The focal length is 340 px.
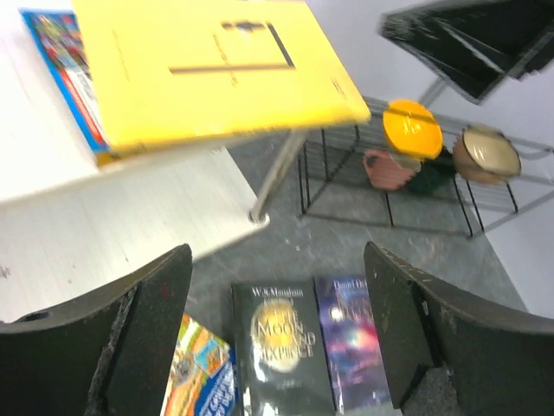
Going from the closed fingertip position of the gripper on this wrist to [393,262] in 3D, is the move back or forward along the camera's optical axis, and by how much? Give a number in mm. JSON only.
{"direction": "back", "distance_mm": 32}

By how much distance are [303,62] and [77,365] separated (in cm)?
29.5

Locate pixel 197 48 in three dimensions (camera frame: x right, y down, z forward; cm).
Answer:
(-6.8, -13.0, 27.2)

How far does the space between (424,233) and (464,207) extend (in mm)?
161

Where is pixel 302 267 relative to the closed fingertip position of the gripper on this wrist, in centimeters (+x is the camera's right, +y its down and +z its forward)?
(4.0, 9.0, 48.8)

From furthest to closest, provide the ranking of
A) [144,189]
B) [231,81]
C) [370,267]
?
[144,189] > [231,81] > [370,267]

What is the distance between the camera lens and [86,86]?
0.240m

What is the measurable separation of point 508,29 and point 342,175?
58.7cm

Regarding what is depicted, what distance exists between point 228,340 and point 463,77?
1.578 feet

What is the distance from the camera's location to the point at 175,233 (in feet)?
1.735

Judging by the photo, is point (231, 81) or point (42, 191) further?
point (231, 81)

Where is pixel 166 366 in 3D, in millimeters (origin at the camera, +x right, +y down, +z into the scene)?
(-40, 54, 116)

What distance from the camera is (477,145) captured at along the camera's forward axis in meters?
0.636

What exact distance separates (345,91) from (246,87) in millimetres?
94

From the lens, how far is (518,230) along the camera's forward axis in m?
0.795

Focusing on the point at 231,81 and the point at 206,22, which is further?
the point at 206,22

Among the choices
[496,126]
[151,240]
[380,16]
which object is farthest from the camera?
[496,126]

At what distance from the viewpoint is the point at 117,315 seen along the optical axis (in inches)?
3.20

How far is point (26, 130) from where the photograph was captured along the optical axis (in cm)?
23.5

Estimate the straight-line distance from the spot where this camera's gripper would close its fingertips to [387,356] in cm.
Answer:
6.0

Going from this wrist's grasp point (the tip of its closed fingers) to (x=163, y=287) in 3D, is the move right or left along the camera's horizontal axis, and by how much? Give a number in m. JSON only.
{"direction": "left", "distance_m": 0.038}

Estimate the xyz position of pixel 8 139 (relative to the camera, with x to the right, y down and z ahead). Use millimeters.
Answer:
(-186, -48, 228)

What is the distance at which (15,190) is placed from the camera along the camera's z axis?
0.703ft

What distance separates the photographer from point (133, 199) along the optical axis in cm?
53.4

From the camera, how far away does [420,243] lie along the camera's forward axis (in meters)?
0.750

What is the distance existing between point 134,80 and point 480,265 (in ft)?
2.646

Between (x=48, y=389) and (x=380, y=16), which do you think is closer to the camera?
(x=48, y=389)
